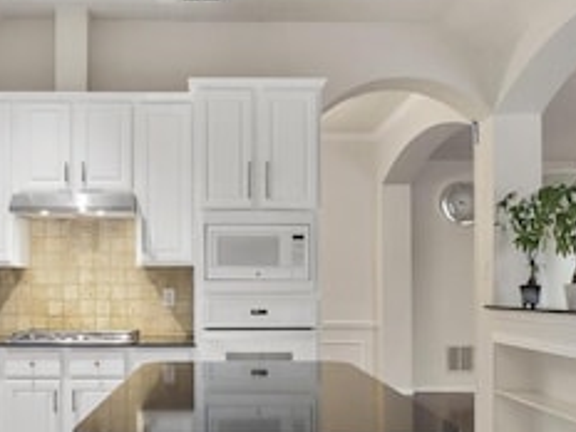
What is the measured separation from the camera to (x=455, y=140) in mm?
7925

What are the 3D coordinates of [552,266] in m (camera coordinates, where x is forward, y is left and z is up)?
(6.81, -2.51, -0.53)

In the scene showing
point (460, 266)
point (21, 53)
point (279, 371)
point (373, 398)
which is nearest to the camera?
point (373, 398)

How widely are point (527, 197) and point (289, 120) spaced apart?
1704 mm

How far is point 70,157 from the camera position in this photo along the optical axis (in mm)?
4284

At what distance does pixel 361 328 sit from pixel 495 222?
333 centimetres

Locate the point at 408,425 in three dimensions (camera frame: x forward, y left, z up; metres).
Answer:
(1.59, -0.28, -0.50)

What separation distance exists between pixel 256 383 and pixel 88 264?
264 cm

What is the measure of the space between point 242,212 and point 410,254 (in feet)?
13.5

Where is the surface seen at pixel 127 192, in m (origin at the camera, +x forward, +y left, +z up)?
(4.27, 1.02, 0.13)

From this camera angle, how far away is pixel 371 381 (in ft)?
7.70

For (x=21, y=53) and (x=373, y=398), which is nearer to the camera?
(x=373, y=398)

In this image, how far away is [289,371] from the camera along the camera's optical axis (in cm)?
259

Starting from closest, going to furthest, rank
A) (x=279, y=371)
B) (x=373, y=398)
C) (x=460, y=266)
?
(x=373, y=398), (x=279, y=371), (x=460, y=266)

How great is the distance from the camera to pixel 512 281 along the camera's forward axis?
4722mm

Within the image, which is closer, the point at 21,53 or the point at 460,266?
the point at 21,53

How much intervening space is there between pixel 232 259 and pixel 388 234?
12.9ft

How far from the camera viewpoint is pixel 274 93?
14.2ft

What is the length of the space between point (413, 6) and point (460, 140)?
11.5 ft

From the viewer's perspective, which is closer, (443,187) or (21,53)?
(21,53)

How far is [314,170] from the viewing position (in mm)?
4284

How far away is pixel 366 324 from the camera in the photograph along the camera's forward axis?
777 cm

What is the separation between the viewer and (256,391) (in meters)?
2.13
